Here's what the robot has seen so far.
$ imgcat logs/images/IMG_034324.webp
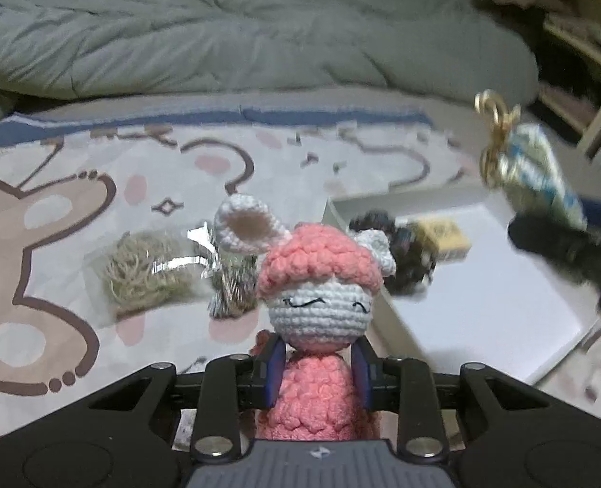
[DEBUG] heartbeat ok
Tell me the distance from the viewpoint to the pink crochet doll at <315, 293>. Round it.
0.13 m
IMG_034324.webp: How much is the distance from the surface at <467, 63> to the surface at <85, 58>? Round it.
0.99 m
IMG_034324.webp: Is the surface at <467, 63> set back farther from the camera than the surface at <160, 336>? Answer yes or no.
yes
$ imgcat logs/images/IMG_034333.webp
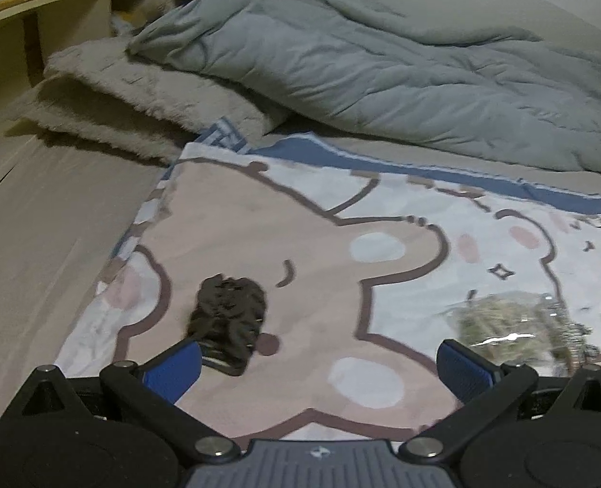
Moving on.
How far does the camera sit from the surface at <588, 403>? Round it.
0.07 m
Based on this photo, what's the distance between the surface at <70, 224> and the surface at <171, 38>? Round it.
0.31 m
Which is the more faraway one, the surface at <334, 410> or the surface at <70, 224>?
the surface at <70, 224>
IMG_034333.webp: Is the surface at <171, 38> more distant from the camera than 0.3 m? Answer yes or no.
yes
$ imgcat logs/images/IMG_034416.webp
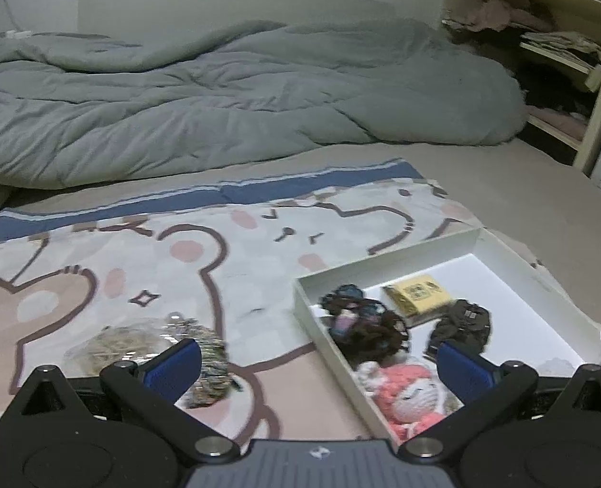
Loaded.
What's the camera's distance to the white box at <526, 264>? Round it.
0.43 m
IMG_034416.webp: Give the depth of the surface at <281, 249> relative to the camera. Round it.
0.49 m
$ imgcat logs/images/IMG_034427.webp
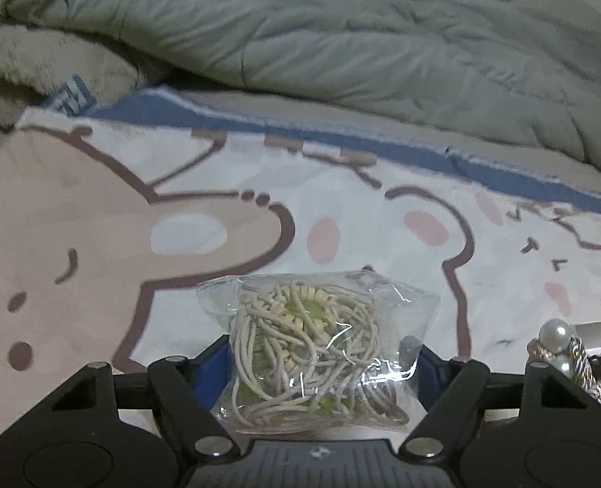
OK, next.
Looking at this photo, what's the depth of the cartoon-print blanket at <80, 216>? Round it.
0.28 m
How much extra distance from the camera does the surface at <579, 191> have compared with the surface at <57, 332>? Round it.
0.26 m
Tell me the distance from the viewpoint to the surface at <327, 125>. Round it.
0.46 m
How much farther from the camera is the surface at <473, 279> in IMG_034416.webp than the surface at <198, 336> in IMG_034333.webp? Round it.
0.19 m
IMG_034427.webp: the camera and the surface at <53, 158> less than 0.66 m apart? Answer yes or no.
yes
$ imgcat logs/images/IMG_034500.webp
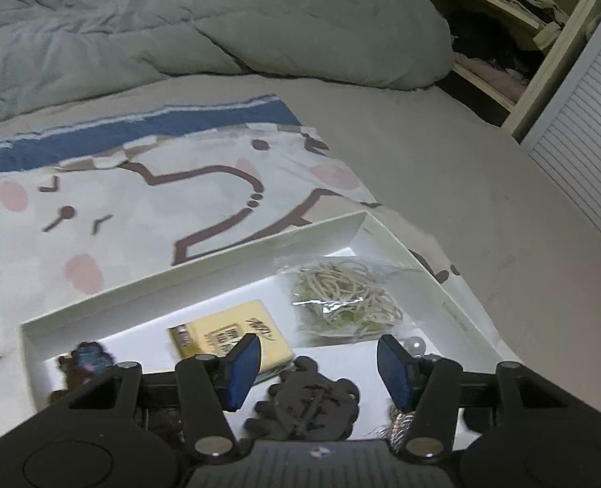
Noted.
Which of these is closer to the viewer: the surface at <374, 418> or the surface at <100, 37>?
the surface at <374, 418>
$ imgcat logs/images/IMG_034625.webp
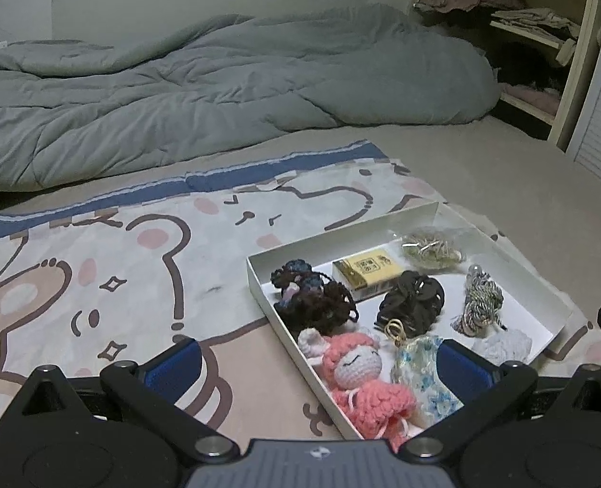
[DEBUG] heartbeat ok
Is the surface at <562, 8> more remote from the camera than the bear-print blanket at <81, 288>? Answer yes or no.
yes
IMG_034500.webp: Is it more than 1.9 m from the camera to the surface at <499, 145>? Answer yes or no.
no
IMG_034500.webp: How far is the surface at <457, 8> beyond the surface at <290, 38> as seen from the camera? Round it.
0.40 m
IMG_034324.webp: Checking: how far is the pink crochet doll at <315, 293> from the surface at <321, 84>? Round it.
0.70 m
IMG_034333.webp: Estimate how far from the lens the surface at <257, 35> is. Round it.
0.51 m
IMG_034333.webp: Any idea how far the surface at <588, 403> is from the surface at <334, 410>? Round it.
0.22 m
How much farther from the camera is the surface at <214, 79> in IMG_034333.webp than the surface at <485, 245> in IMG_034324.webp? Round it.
0.07 m
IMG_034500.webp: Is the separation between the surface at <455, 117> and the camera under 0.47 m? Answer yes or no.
no
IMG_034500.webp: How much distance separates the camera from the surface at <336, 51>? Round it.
0.69 m
